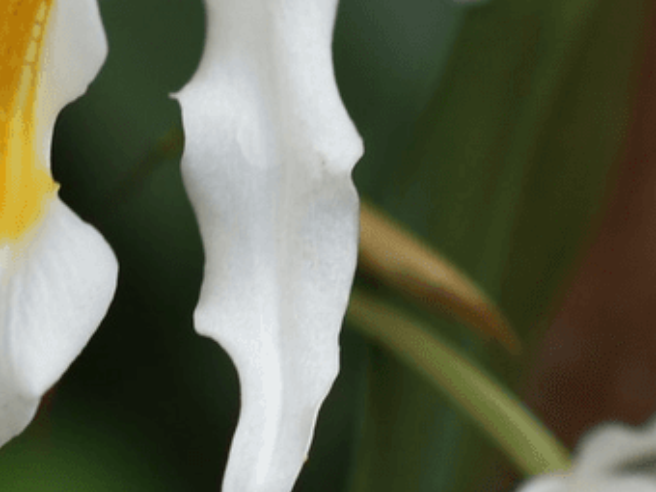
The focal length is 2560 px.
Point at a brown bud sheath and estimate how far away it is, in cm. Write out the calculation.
Location: (427, 276)
Edge pixels: (359, 226), (519, 346)
Apparent span = sqrt((519 - 359)**2 + (346 - 226)**2) = 200 px
Real span ~ 1.3 cm
Depth = focal length * real span / apparent span = 2560 * 1.3 / 200 = 16.6 cm
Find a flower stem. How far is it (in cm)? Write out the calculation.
Location: (462, 384)
Edge pixels: (350, 294), (564, 469)
Apparent span = sqrt((564 - 350)**2 + (469 - 294)**2) = 276 px
Real span ~ 1.8 cm
Depth = focal length * real span / apparent span = 2560 * 1.8 / 276 = 16.7 cm
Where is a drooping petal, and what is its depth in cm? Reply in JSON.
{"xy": [257, 109], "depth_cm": 13.7}
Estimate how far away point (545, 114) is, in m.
0.18
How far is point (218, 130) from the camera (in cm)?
13.7
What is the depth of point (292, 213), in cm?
13.5
